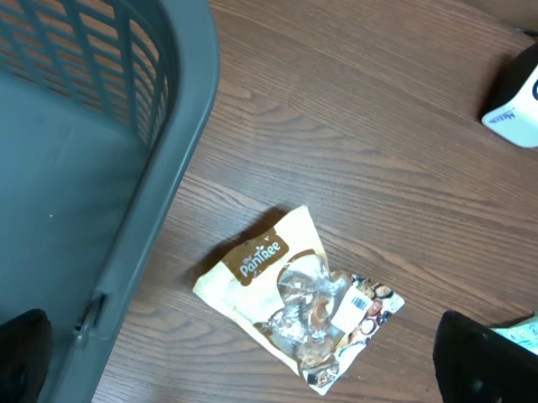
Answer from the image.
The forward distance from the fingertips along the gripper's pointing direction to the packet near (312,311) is 248 mm.
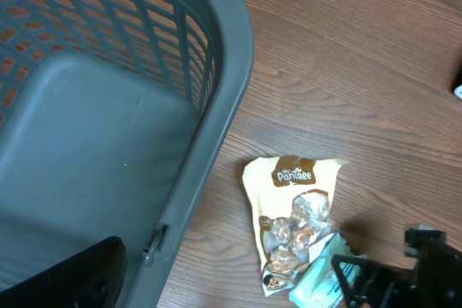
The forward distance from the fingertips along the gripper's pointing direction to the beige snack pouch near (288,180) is 273 mm.
